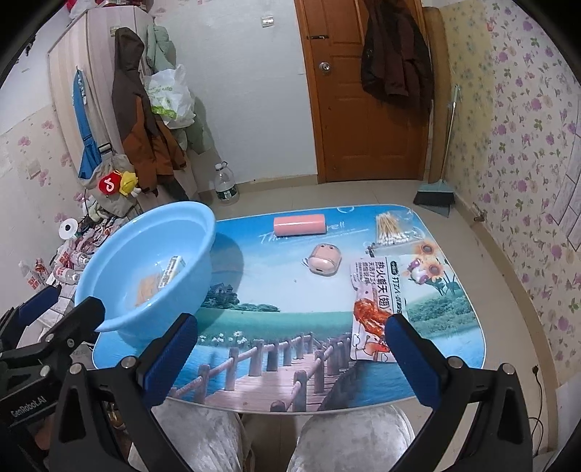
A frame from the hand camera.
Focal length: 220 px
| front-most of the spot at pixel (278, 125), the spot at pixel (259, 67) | the spot at pixel (259, 67) |
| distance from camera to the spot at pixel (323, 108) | 1.27 meters |
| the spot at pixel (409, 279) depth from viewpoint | 0.28 meters |
